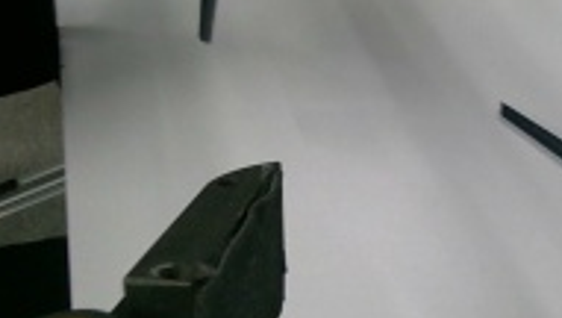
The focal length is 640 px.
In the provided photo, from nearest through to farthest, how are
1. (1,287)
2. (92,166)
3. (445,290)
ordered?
(445,290)
(92,166)
(1,287)

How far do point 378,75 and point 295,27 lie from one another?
0.068 meters

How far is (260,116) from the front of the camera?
32.1cm

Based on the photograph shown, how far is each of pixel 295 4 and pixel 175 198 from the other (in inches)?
5.52

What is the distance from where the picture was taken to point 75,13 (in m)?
0.437

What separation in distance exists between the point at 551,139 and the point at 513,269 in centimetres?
6.0

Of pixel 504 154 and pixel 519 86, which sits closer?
pixel 504 154

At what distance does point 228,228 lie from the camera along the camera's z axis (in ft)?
0.266

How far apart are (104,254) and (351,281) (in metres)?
0.113

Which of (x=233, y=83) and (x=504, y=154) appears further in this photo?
(x=233, y=83)

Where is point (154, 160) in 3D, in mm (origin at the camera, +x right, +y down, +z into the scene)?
(-59, 1, 325)

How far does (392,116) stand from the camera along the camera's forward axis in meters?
0.292

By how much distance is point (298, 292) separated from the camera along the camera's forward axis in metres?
0.248

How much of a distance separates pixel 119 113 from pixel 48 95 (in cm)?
129.6

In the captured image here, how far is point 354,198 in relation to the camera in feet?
0.881

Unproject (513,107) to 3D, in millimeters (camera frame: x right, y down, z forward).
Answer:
(103, -23, 270)

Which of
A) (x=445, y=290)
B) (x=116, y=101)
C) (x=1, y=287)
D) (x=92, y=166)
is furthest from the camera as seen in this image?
(x=1, y=287)

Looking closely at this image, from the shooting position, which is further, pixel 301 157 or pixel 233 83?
pixel 233 83

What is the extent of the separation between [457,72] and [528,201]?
84 mm

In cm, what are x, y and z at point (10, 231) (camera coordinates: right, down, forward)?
(-50.3, 13.7, 133.5)

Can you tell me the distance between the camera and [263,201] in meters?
0.089

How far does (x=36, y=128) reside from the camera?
150.2 centimetres

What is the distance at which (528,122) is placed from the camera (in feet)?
0.842
